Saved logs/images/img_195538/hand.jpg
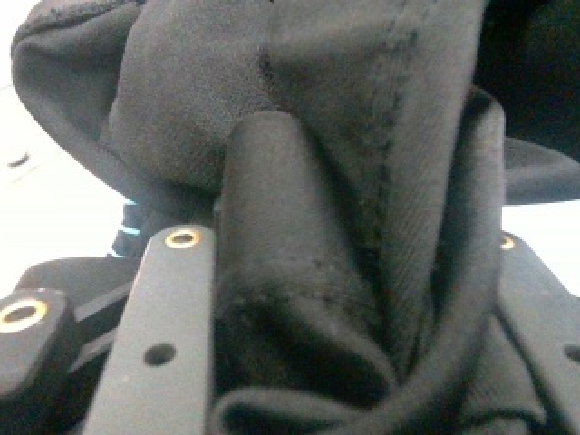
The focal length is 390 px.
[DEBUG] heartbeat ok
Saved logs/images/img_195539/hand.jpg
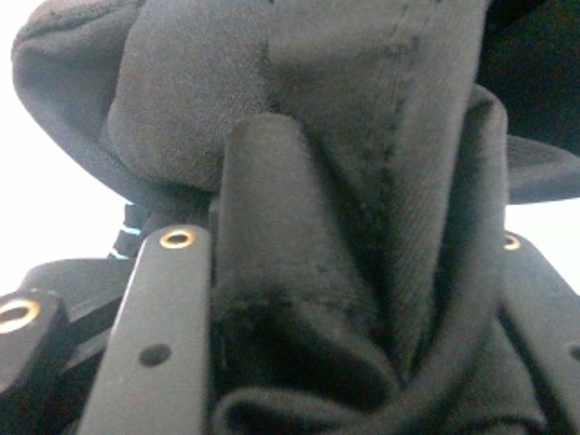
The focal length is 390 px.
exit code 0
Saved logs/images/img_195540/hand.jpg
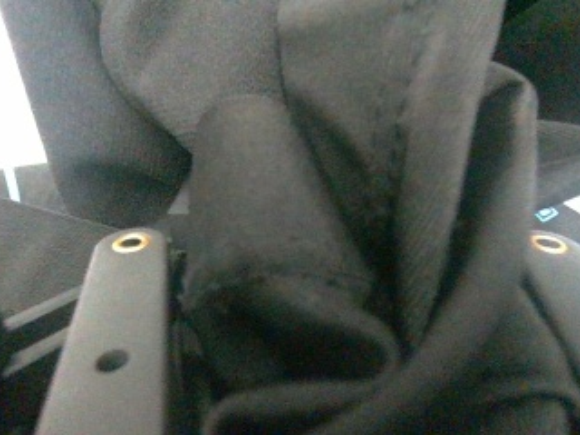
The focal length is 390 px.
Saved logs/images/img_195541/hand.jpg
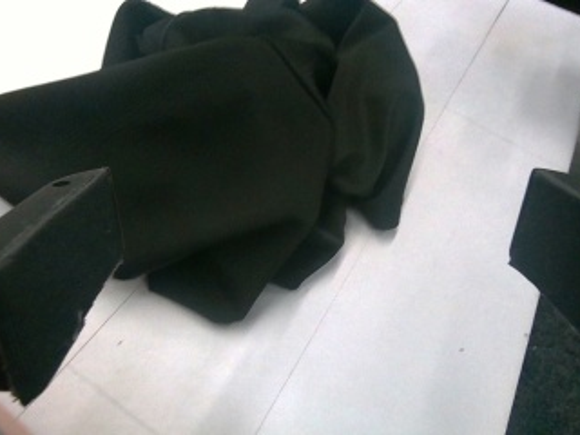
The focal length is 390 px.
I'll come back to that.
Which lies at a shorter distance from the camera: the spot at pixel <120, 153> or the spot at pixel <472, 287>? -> spot at pixel <120, 153>
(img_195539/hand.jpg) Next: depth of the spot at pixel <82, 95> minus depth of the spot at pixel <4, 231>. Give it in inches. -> -3.4
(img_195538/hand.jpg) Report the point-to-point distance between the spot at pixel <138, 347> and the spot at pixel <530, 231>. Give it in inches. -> 16.2
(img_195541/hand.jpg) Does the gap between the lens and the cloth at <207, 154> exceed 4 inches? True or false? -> true
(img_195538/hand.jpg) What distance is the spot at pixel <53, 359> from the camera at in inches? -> 2.4
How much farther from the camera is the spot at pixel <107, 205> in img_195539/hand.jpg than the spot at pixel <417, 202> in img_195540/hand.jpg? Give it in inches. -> 6.2
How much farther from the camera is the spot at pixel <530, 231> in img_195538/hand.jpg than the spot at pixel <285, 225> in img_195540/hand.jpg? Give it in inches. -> 12.2
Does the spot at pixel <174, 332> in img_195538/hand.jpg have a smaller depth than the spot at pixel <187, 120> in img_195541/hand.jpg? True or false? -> true
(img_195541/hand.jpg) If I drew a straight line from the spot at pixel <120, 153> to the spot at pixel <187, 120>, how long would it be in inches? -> 1.5
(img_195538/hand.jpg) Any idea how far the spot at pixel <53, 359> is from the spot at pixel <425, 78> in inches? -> 3.0
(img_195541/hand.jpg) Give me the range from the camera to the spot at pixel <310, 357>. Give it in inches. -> 8.0
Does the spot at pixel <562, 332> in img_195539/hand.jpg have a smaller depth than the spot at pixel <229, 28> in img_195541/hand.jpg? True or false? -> true
